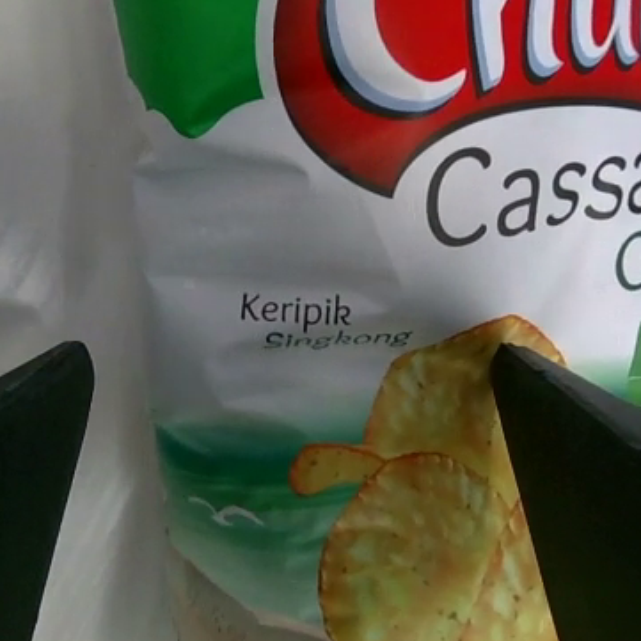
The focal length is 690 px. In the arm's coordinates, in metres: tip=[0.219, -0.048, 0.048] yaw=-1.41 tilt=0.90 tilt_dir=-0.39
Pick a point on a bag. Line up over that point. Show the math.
Bag: pixel (405, 55)
Spot straight below the gripper: (295, 366)
Offset right in the picture ~ 0.003 m
Offset up in the picture ~ 0.060 m
Picture right, in the arm's axes = (cos(yaw), sin(yaw)) = (cos(-1.41), sin(-1.41)) = (0.160, -0.987)
Picture up, in the arm's axes = (-sin(yaw), cos(yaw)) = (0.987, 0.160)
Move = offset right * picture right + offset up * picture up = 0.003 * (0.160, -0.987) + 0.060 * (0.987, 0.160) = (0.060, 0.007) m
Goal = tip + move = (0.219, -0.048) + (0.060, 0.007) = (0.279, -0.041) m
Length of the move = sqrt(0.060**2 + 0.007**2) = 0.060 m
Lined up before moving (within 0.02 m)? 0.060 >= 0.02, so no
